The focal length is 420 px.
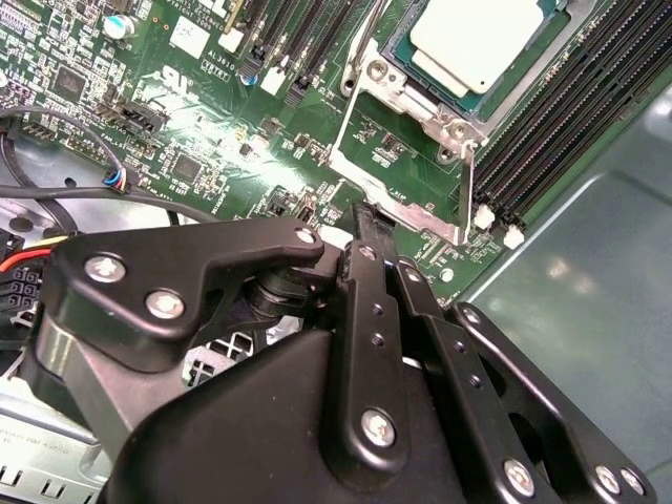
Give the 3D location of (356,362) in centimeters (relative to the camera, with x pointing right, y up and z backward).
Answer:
(0.4, -2.0, -7.5)

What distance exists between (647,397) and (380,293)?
0.336 ft

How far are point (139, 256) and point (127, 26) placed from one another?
134 millimetres

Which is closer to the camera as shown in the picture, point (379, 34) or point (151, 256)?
point (151, 256)

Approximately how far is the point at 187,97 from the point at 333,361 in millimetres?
151

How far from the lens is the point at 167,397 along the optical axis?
0.066 meters

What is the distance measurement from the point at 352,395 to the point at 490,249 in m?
0.181

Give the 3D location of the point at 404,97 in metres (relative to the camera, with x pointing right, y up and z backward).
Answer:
(0.030, 0.066, -0.178)

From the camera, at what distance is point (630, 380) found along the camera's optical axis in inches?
5.55

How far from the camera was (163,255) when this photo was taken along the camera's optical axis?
8.0cm

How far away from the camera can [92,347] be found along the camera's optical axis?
67 mm

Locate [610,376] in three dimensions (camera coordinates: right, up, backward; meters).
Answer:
(0.099, -0.045, -0.147)

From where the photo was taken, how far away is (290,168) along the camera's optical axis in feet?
0.658

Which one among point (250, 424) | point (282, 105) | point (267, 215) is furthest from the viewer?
point (267, 215)

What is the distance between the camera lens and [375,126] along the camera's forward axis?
0.627 feet

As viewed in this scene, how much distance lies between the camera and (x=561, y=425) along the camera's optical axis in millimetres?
92

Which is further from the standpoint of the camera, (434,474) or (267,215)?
(267,215)

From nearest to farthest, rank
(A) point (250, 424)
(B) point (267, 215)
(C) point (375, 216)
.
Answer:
(A) point (250, 424) → (C) point (375, 216) → (B) point (267, 215)

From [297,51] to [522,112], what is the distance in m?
0.104

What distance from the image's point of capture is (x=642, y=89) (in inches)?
7.24

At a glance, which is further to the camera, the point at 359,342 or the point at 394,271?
the point at 394,271

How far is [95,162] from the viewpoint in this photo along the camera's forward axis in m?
0.196

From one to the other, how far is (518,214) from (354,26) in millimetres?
119
